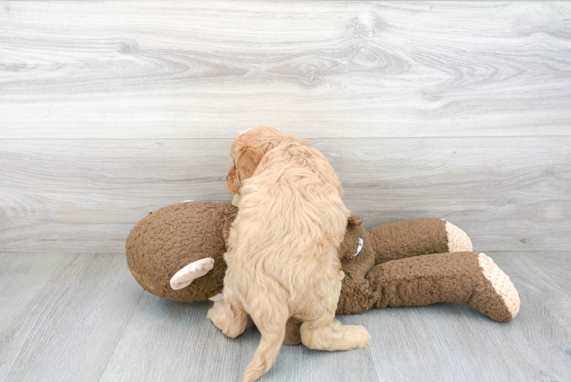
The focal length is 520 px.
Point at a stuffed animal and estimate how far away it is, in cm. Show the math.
Location: (365, 262)
Endpoints: (126, 248), (507, 277)
Apparent size = sqrt((507 - 126)**2 + (277 - 248)**2) = 382 px
Physical size ~ 59.0 cm
Distance from the camera = focal length * physical size / apparent size = 520 * 59.0 / 382 = 80.3 cm
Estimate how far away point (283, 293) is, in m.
0.67
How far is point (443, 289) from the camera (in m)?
0.80
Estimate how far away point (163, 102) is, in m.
0.91
